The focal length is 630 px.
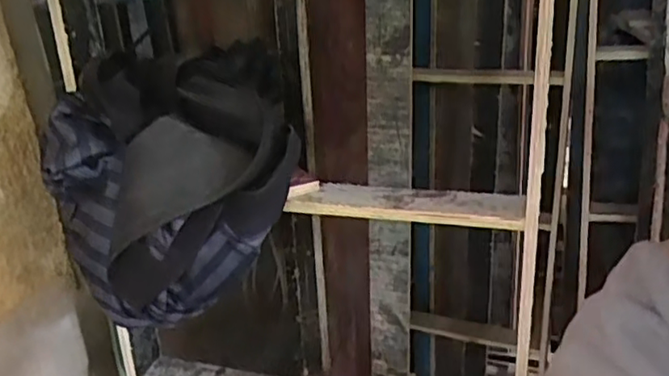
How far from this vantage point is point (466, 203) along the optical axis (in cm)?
66.6

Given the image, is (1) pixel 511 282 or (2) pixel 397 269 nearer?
(2) pixel 397 269

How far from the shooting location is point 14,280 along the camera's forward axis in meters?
0.792

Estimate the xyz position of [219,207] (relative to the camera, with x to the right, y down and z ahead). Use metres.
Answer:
(-0.117, 0.020, 0.640)

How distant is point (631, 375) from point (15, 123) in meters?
0.727

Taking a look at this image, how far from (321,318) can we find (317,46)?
412 mm

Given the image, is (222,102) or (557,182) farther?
(557,182)

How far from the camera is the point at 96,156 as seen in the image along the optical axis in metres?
0.676

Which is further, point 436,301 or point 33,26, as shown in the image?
point 436,301

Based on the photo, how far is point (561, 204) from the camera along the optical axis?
1366mm

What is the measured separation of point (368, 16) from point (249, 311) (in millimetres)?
815

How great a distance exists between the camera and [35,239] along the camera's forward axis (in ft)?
2.690

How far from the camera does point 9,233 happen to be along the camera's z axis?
77.8 centimetres

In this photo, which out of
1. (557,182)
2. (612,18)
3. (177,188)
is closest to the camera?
(177,188)

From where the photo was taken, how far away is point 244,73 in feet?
2.370

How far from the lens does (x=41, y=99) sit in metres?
0.802

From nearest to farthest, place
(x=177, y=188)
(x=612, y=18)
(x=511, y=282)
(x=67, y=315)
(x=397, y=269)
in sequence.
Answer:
(x=177, y=188) < (x=397, y=269) < (x=67, y=315) < (x=612, y=18) < (x=511, y=282)

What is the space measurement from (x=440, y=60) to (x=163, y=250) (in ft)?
3.237

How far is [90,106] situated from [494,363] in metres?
1.844

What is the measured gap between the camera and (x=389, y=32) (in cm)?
65.6

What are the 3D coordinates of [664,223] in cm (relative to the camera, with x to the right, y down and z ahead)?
(60.0, 6.5, 114.1)

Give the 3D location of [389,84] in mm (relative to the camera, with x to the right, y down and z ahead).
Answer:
(59, -112, 678)

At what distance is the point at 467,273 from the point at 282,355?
53.9 centimetres
